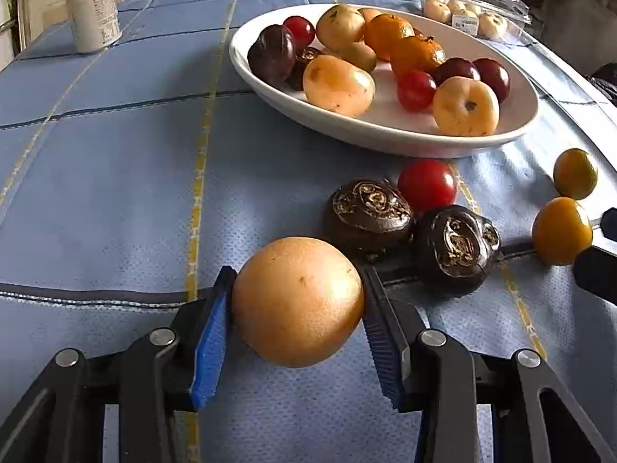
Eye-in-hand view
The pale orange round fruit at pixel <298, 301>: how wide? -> Around 4.2 cm.
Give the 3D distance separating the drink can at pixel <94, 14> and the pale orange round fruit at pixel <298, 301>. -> Around 39.5 cm.
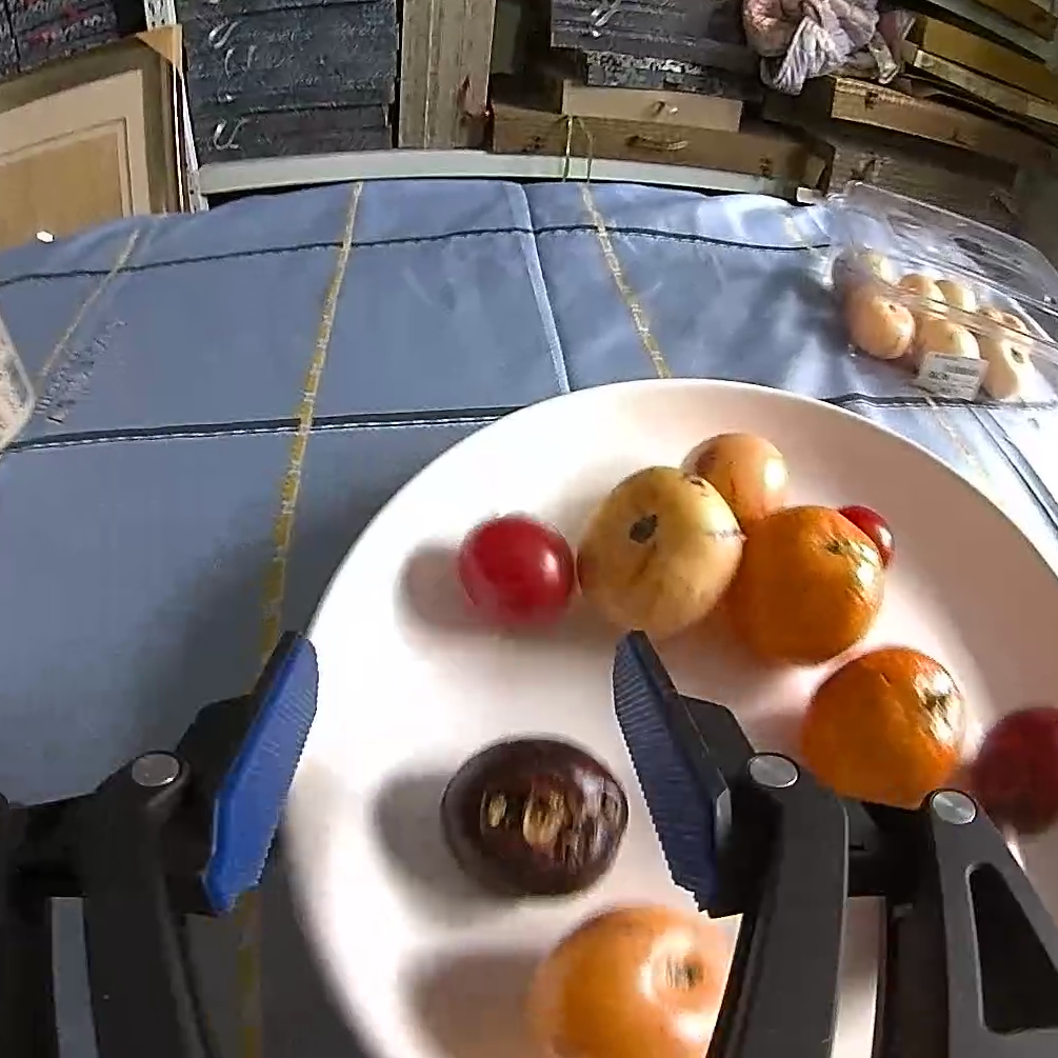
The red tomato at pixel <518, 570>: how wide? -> Around 3.1 cm.
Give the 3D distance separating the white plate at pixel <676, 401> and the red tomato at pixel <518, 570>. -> Around 9.5 cm.
